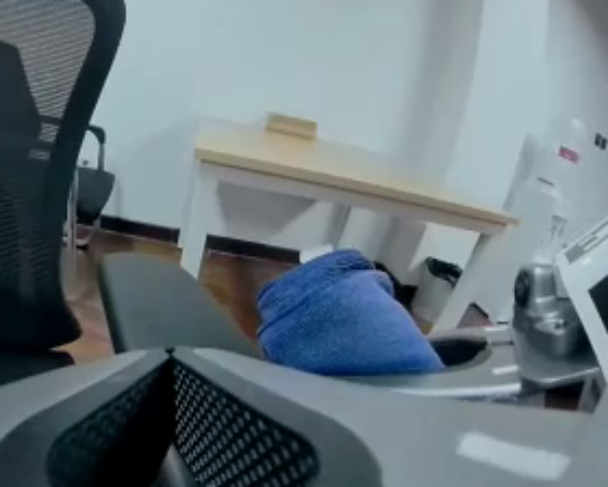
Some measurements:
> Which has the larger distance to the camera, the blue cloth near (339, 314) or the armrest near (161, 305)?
armrest
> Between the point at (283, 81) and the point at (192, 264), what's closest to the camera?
point at (192, 264)
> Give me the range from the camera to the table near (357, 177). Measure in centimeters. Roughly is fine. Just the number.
87
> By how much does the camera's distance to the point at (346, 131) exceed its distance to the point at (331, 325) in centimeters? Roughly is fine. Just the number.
160
